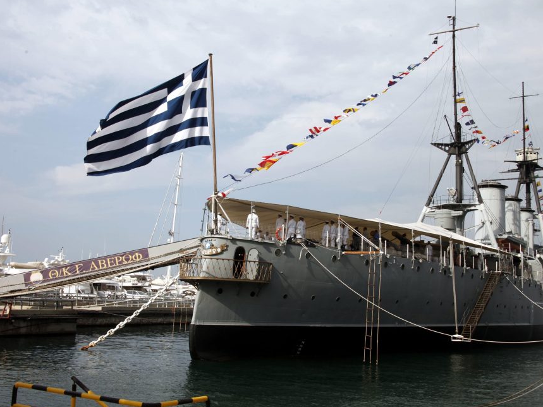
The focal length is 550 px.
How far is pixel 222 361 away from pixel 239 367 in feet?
3.13

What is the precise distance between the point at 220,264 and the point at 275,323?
2956 mm

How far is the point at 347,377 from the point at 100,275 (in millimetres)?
9499

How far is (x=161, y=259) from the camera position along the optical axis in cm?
2018

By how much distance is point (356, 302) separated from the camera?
21.3 metres

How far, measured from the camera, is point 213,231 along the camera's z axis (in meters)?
20.1

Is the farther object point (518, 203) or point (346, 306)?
point (518, 203)

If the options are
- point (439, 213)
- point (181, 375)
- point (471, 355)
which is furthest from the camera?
point (439, 213)

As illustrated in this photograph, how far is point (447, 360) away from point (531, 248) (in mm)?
23491

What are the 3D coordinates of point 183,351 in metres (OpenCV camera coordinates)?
(-3.96, 6.60, 24.51)

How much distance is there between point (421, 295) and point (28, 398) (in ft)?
52.3

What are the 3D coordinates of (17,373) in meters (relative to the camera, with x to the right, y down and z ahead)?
(-7.95, 5.31, 17.22)

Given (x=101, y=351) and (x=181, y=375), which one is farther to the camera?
(x=101, y=351)

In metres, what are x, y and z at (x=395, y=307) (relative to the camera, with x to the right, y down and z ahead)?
(5.10, 4.28, 22.42)

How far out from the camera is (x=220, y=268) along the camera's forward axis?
1900 cm

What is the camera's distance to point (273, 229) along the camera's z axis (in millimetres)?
25438

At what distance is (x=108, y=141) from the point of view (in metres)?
16.8

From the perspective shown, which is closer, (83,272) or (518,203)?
(83,272)

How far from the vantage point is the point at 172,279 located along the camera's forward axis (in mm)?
19595

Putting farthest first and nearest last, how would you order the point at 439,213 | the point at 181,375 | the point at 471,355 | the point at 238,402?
1. the point at 439,213
2. the point at 471,355
3. the point at 181,375
4. the point at 238,402

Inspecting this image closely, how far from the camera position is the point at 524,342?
30941 millimetres

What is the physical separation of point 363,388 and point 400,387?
1.32 metres

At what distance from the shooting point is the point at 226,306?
19.1 metres
